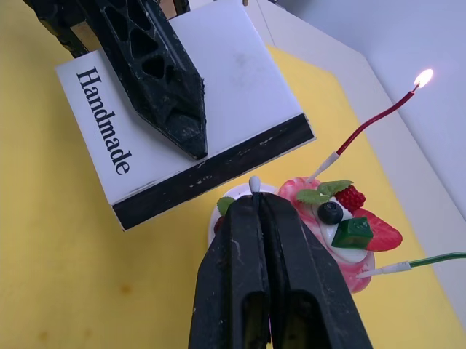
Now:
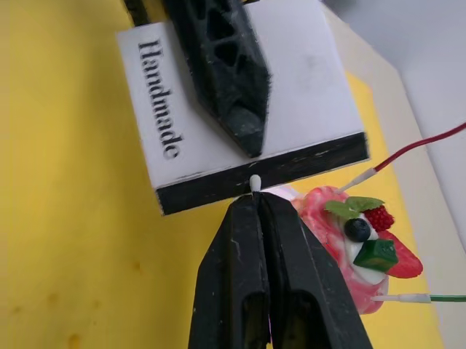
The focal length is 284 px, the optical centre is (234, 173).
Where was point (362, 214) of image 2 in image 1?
[333, 197]
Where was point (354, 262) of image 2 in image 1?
[333, 244]
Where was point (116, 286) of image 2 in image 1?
[105, 312]
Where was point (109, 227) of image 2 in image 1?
[90, 256]
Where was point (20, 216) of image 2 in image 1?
out of view
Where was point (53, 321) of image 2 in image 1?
out of view
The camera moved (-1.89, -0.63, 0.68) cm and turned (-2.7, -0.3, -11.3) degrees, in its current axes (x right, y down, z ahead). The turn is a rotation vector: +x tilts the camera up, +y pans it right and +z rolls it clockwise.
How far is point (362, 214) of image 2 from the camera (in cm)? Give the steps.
Same point in image 1: (333, 197)
Lens distortion: small
With the camera's turn undone = (333, 197) rotated by (2.7, 0.3, 11.3) degrees = (329, 203)
Parallax in x = 329 - 362 = -33 px
Pixels from centre = 329 - 234 = 95 px
Depth = (focal length × move right - pixels from centre × move ahead) / parallax = (284 × (-1.89) - 95 × 0.68) / (-33) = (-536.76 - 64.6) / (-33) = -601.36 / (-33) = 18.2 cm
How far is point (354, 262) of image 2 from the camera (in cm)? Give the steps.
Same point in image 1: (333, 244)
Lens distortion: small
With the camera's turn undone = (333, 244) rotated by (2.7, 0.3, 11.3) degrees = (319, 248)
Parallax in x = 319 - 354 = -35 px
Pixels from centre = 319 - 234 = 85 px
Depth = (focal length × move right - pixels from centre × move ahead) / parallax = (284 × (-1.89) - 85 × 0.68) / (-35) = (-536.76 - 57.8) / (-35) = -594.56 / (-35) = 17.0 cm
